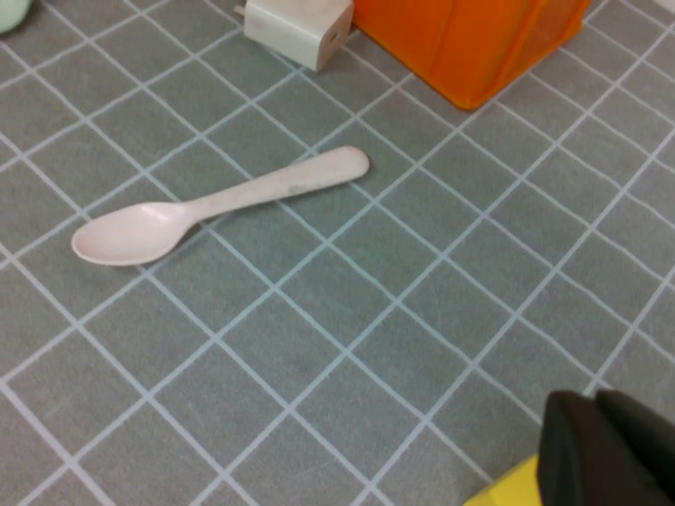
**Question:** Is point <558, 146> further back in the scene than point <328, 407>?
1. Yes
2. No
**Answer:** 1

**Question:** Are the camera and point <643, 187> separated by more than 160 millimeters?
1. Yes
2. No
**Answer:** 1

**Question:** Which of point <112, 484> and point <206, 214> is the camera farther from?
1. point <112, 484>
2. point <206, 214>
**Answer:** 2

**Question:** How far does point <558, 146> sit from point <112, 484>?
1. 304 millimeters
2. 482 millimeters
**Answer:** 1

**Question:** Give me the depth of point <372, 250>.
1. 2185 millimeters
2. 1166 millimeters
3. 623 millimeters
4. 332 millimeters
**Answer:** 4

